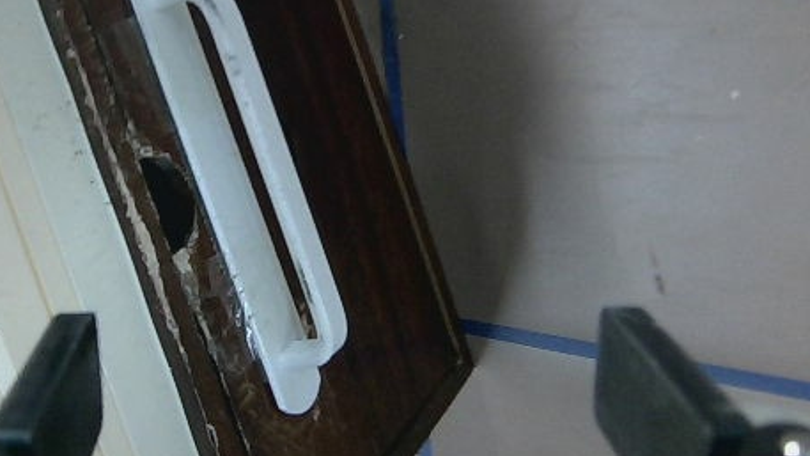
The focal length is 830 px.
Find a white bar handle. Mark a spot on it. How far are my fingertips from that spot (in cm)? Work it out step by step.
Where the fingertips would meet: pixel (346, 322), depth ~ 15.9 cm
White bar handle: pixel (291, 355), depth ~ 33.9 cm
Ahead = object depth - fingertip depth = 33.9 - 15.9 = 18.0 cm
Right of the fingertips ~ -1.0 cm
Down from the fingertips ~ 5.7 cm
Distance = sqrt(ahead**2 + right**2 + down**2) = sqrt(18.0**2 + (-1.0)**2 + 5.7**2) = 18.9 cm
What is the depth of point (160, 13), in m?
0.330
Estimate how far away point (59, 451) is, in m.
0.117
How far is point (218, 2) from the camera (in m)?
0.316
